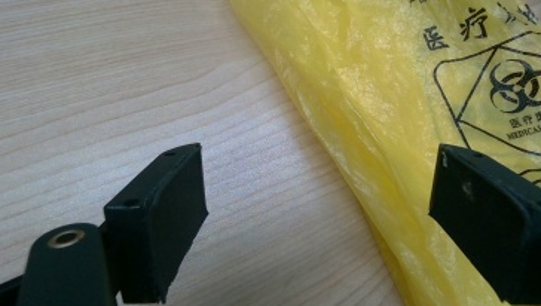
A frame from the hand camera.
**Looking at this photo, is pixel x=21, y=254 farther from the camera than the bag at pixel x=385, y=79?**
No

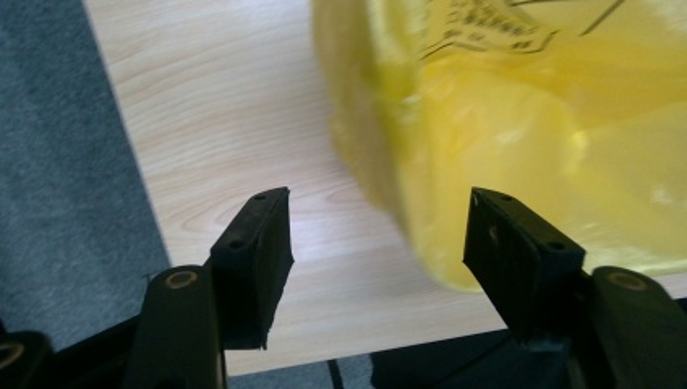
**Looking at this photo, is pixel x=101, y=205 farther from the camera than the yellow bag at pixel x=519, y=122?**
Yes

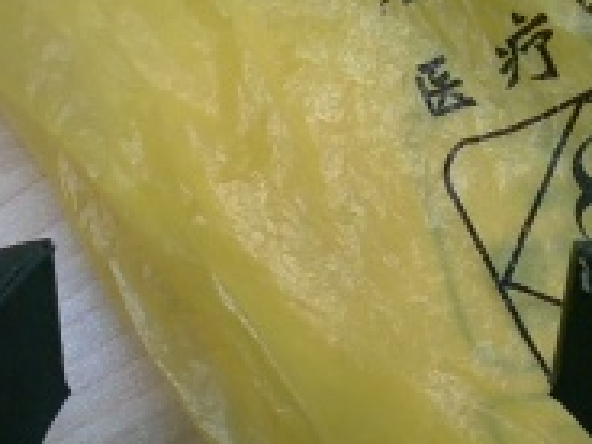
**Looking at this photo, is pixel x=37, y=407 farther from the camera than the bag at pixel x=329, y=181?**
No

